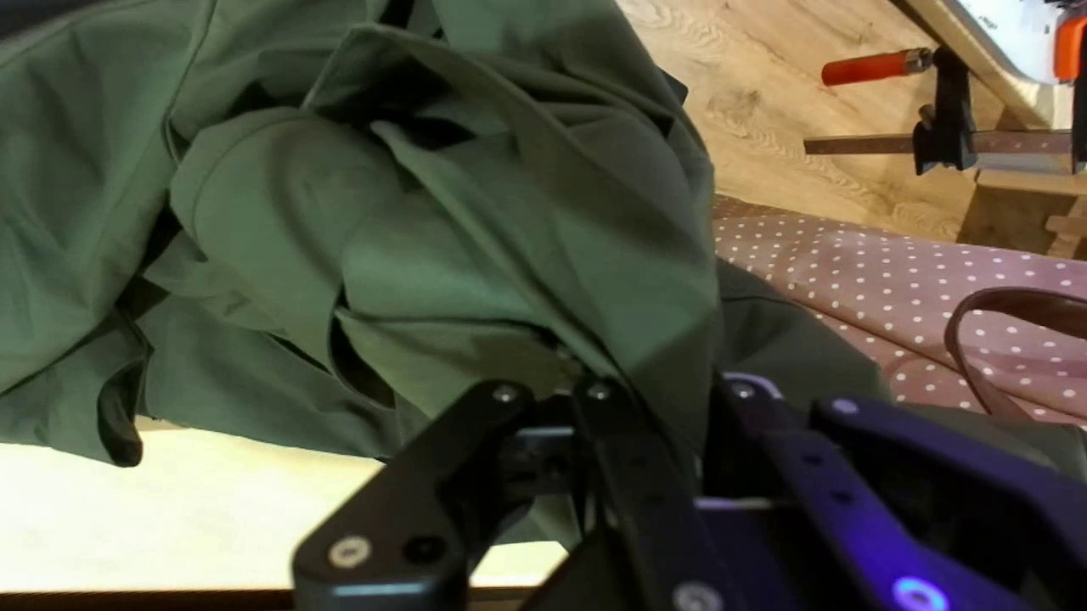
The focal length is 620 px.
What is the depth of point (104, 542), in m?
0.502
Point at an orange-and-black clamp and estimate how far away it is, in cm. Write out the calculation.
Position in the image: (907, 62)
Endpoints: (822, 76), (932, 58)
Size in the image = sqrt((932 - 822)^2 + (76 - 58)^2) = 111 px
Physical size: about 9.1 cm
Depth = focal length * physical size / size in the image = 620 * 9.1 / 111 = 50.8 cm
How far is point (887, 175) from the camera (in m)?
1.462
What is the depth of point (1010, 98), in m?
0.435
